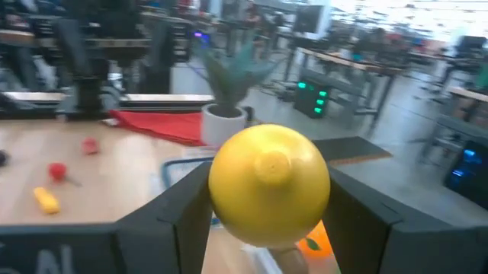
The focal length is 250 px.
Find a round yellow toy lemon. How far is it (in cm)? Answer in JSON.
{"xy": [270, 183], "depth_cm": 7.6}
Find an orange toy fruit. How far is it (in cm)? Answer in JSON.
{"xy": [314, 244], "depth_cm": 31.2}
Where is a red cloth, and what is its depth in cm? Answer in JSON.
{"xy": [171, 126], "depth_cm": 59.9}
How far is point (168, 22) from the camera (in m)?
0.329
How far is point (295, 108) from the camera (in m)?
3.649
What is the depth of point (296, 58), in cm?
404.8
